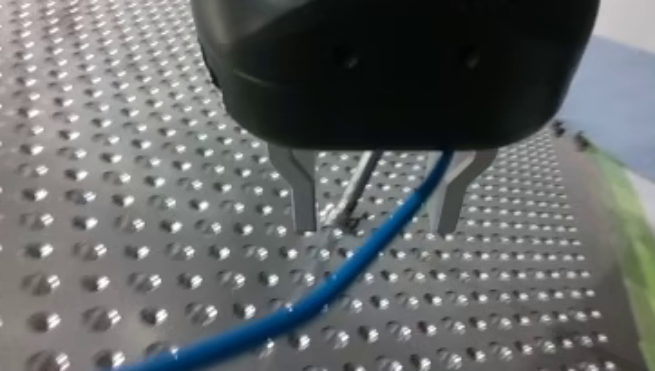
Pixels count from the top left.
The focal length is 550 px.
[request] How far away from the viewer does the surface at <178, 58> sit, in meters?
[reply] Approx. 0.345 m.
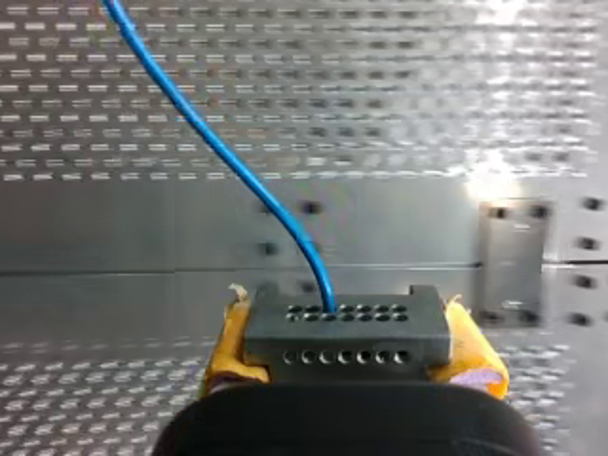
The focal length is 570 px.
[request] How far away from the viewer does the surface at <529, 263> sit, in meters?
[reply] Approx. 0.422 m.
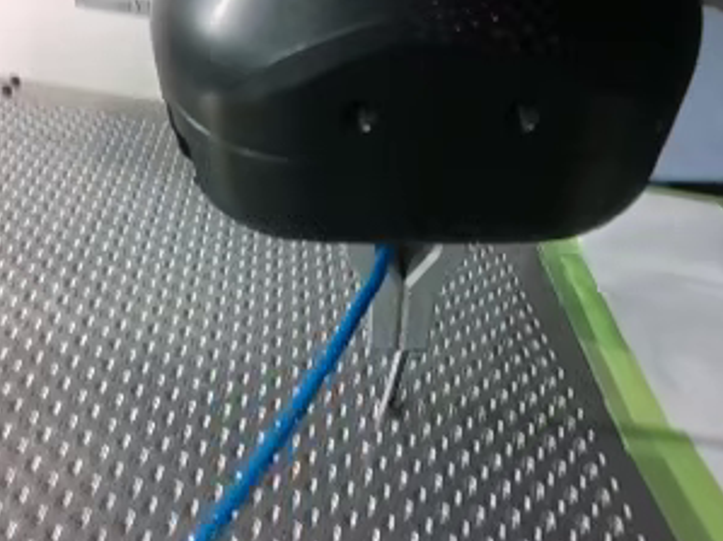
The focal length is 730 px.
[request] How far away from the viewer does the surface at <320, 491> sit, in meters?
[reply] Approx. 0.383 m.
